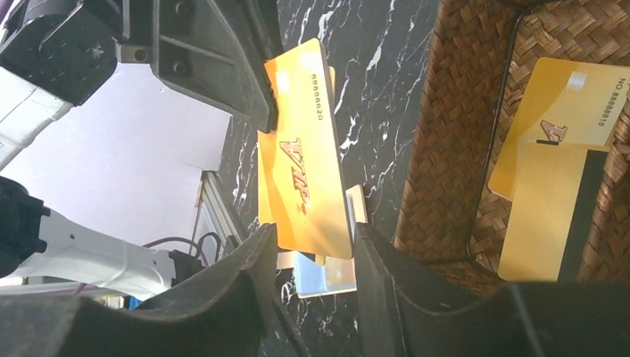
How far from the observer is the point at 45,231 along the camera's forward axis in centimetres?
42.1

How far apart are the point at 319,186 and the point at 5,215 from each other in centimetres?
38.8

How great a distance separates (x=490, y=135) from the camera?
277 mm

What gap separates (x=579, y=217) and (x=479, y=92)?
4.08 inches

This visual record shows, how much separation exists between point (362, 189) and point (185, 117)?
522 millimetres

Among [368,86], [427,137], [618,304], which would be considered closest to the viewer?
[618,304]

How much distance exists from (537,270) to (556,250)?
17mm

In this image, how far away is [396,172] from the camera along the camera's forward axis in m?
0.362

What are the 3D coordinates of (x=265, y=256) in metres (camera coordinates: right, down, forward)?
(-0.016, 0.025, 0.124)

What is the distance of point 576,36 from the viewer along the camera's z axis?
23.4cm

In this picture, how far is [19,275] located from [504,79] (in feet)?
1.636

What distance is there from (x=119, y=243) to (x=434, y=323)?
1.714ft

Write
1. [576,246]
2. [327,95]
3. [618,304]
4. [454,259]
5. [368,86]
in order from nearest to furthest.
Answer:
[618,304] → [327,95] → [576,246] → [454,259] → [368,86]

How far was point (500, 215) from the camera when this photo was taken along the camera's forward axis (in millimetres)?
269

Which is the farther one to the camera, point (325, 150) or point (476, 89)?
point (476, 89)

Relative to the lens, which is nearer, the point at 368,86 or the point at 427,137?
the point at 427,137

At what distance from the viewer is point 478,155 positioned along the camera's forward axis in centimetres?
27.5

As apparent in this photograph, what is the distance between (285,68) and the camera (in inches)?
6.32

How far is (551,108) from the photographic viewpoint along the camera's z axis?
22.0cm

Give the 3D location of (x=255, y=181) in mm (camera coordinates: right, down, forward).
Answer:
(-98, 5, 645)

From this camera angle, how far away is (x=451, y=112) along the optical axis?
0.251m

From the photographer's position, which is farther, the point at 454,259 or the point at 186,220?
the point at 186,220

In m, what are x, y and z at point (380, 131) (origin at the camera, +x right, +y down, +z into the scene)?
(0.065, -0.047, 0.384)
